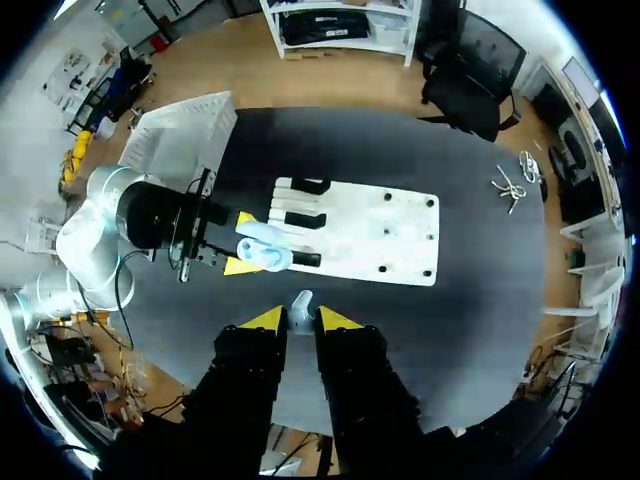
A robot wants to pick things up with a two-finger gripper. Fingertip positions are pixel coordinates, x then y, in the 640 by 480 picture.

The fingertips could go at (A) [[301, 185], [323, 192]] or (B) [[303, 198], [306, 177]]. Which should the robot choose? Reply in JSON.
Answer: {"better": "B", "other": "too_narrow"}

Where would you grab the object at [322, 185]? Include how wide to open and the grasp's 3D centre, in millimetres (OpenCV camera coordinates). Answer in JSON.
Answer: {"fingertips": [[309, 200], [313, 177]], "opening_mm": 42, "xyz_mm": [6, -76, 355]}

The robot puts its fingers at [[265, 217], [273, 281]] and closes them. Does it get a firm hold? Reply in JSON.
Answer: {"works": true}

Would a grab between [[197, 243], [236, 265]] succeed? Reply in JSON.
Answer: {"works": false, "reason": "finger_hits_object"}

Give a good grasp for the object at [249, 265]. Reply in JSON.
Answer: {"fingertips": [[231, 229], [245, 293]]}

